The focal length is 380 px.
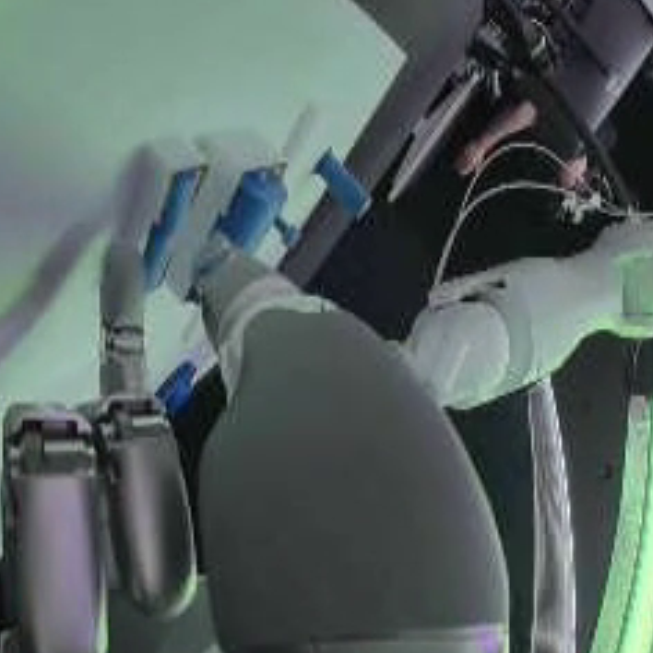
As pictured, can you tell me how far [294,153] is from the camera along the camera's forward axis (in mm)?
218

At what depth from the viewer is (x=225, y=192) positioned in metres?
0.142

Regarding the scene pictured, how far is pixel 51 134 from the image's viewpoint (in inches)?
2.81

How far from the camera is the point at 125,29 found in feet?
0.245

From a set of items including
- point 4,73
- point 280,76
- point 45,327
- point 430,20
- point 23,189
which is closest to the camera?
point 4,73

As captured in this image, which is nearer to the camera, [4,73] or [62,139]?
[4,73]

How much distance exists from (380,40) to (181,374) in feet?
0.930

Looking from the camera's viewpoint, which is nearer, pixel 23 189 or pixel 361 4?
pixel 23 189

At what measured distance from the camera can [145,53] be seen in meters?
0.085

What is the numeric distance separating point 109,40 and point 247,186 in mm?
77

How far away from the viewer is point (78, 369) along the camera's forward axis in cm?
15.4

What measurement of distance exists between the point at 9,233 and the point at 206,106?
0.079m

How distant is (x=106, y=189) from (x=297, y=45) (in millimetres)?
101

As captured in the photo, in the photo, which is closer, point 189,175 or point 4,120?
point 4,120

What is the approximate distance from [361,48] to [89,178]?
184 millimetres

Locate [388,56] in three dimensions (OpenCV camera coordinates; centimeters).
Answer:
(5.9, -16.6, 27.4)

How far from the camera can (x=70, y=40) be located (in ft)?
0.204

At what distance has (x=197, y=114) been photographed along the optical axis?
123 mm

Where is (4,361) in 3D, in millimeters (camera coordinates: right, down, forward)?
(-115, 8, 99)

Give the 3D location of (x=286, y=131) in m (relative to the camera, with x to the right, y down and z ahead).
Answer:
(-0.018, -0.086, 0.198)

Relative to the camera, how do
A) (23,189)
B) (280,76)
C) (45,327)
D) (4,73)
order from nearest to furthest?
(4,73)
(23,189)
(45,327)
(280,76)

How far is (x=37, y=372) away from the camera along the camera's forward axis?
123 mm

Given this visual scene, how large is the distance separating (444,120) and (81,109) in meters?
1.773
